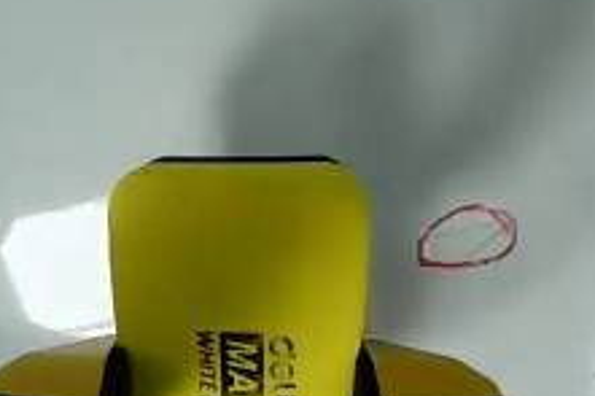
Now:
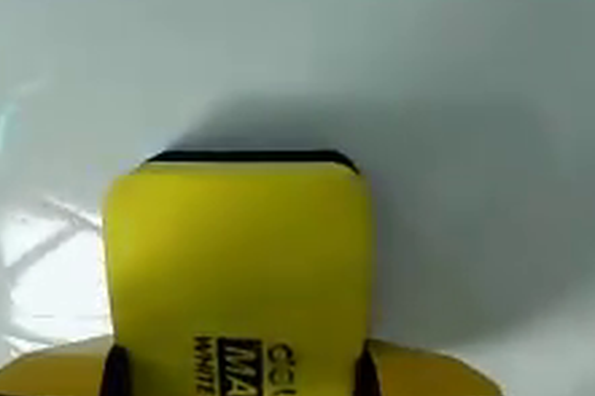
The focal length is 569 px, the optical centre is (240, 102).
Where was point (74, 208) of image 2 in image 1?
hidden
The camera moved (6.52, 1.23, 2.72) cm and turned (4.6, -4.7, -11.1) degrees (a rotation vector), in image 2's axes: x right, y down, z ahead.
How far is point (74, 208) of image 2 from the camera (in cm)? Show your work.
Same point in image 1: hidden, so can't triangulate
Depth by eye ≈ 13.2 cm
